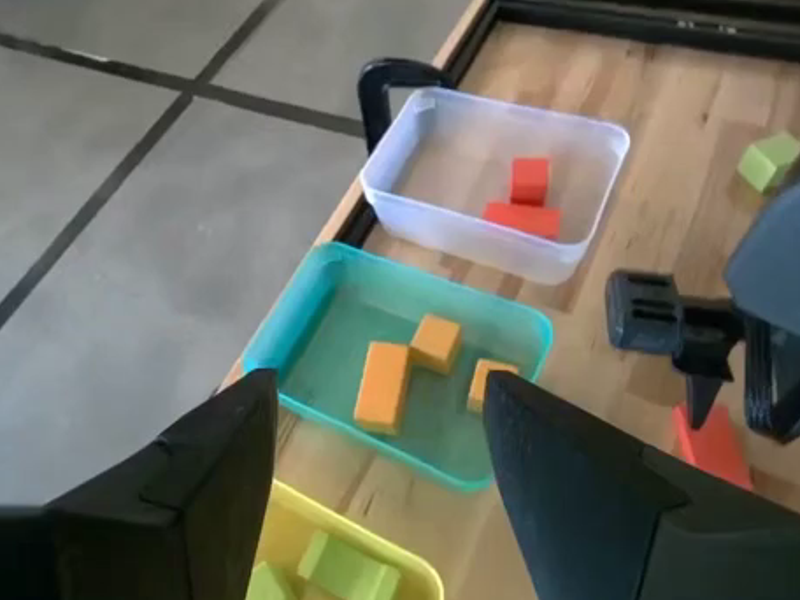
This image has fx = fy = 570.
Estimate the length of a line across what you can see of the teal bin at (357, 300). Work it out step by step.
True span ≈ 13.2 cm
Edge pixels: (358, 438), (430, 275)
Span in pixels = √((430 - 358)² + (438 - 275)²) = 178 px
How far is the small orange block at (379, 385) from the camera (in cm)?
40.7
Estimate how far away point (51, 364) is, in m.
1.562
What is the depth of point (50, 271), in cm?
175.1
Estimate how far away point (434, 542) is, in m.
0.375
